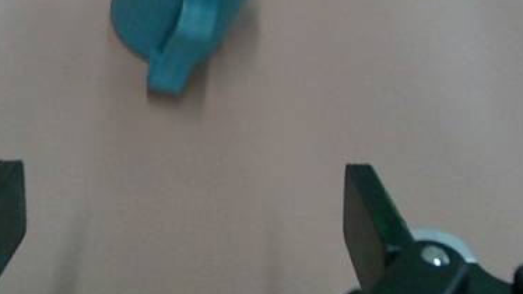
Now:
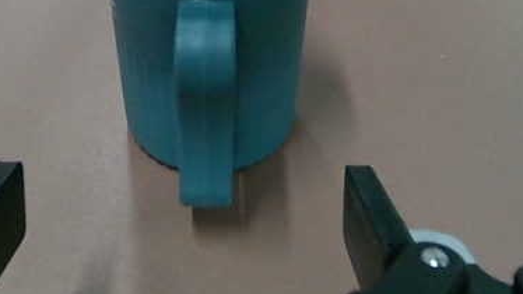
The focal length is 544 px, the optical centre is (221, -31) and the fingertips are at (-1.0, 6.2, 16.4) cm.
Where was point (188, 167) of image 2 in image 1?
[161, 69]
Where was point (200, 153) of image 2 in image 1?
[172, 64]
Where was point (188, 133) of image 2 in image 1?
[168, 55]
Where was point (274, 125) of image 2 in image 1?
[210, 46]
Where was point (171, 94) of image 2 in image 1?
[159, 24]
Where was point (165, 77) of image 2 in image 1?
[157, 13]
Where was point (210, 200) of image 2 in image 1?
[166, 89]
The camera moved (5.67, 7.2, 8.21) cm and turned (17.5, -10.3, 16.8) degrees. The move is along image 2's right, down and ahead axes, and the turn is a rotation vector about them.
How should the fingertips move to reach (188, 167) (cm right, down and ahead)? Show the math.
In image 1: (161, 69)
Lens distortion: small
Corrected for the turn = (161, 69) rotated by (-17.5, 10.3, -16.8) degrees = (319, 256)
Parallax in x = 319 - 188 = 131 px
Pixels from centre = 319 - 221 = 98 px
Depth = (focal length * move right - pixels from centre * move ahead) / parallax = (544 * 5.67 - 98 * 8.21) / 131 = (3084.48 - 804.58) / 131 = 2279.9 / 131 = 17.4 cm
Right of the camera = (x - centre x) * depth / focal length = (188 - 221) * 17.4 / 544 = -1.1 cm
Down from the camera = (y - centre y) * depth / focal length = (167 - (-31)) * 17.4 / 544 = 6.3 cm
Offset = (right, down, depth) - fingertips = (-1.1, 6.3, 17.4) - (-1.0, 6.2, 16.4) = (-0.1, 0.1, 1.0) cm
Between the fingers? maybe
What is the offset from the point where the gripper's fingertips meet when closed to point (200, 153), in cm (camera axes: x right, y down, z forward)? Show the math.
In image 1: (172, 64)
Lens distortion: small
Corrected for the turn = (172, 64) rotated by (-17.5, 10.3, -16.8) degrees = (329, 247)
Parallax in x = 329 - 200 = 129 px
Pixels from centre = 329 - 221 = 108 px
Depth = (focal length * move right - pixels from centre * move ahead) / parallax = (544 * 5.67 - 108 * 8.21) / 129 = (3084.48 - 886.68) / 129 = 2197.8 / 129 = 17.0 cm
Right of the camera = (x - centre x) * depth / focal length = (200 - 221) * 17.0 / 544 = -0.7 cm
Down from the camera = (y - centre y) * depth / focal length = (153 - (-31)) * 17.0 / 544 = 5.8 cm
Offset = (right, down, depth) - fingertips = (-0.7, 5.8, 17.0) - (-1.0, 6.2, 16.4) = (0.3, -0.4, 0.6) cm
Between the fingers? maybe
